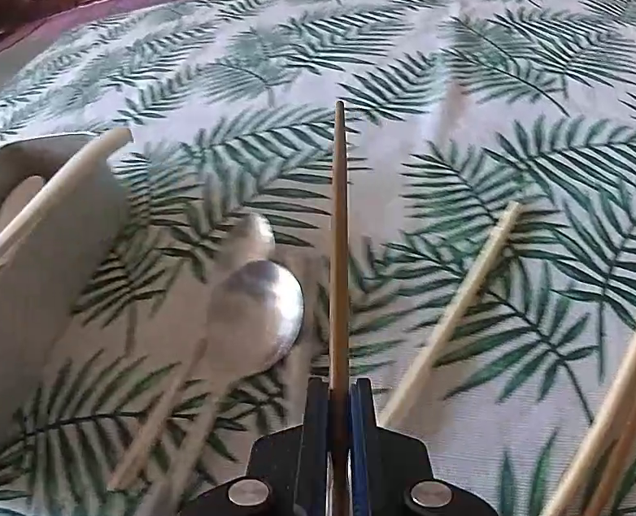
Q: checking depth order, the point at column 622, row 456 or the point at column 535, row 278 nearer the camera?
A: the point at column 622, row 456
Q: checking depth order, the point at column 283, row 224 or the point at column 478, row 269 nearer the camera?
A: the point at column 478, row 269
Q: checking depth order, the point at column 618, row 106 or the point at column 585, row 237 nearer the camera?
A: the point at column 585, row 237
